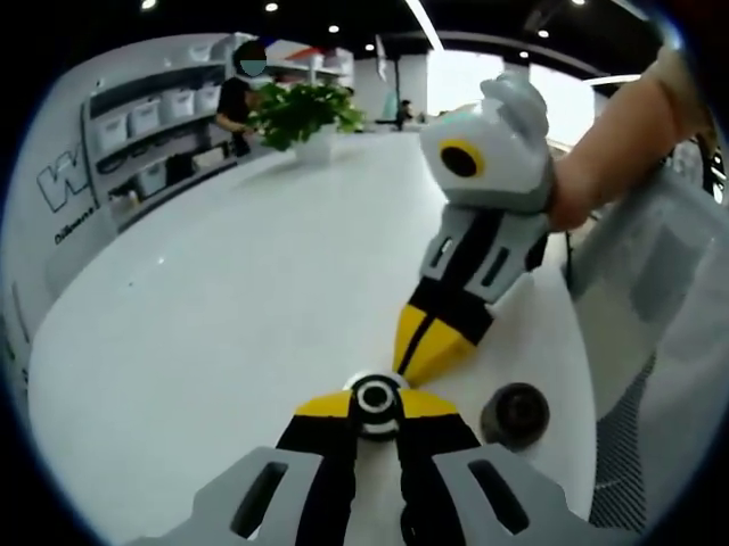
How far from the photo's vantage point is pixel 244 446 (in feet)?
0.354

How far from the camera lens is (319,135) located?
624 mm

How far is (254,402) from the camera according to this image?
0.134 m

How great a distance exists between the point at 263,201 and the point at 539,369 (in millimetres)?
515

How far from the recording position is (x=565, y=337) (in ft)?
0.507

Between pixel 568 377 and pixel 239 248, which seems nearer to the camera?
pixel 568 377

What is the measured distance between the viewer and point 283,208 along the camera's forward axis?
1.305 ft

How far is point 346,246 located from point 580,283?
0.283m

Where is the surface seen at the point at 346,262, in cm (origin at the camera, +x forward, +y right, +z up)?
(25.3, -2.7, 1.8)

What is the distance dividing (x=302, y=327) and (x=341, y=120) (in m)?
0.655

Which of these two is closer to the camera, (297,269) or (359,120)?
(297,269)

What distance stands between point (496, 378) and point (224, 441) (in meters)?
0.186

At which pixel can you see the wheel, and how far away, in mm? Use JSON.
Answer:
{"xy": [376, 399], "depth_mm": 121}

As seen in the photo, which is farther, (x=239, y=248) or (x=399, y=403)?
(x=239, y=248)

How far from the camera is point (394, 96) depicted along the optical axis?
1608 mm

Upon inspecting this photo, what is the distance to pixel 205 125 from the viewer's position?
1.666 meters

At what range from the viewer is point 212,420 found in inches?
4.68

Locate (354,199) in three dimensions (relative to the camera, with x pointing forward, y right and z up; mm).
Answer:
(400, -31, 137)
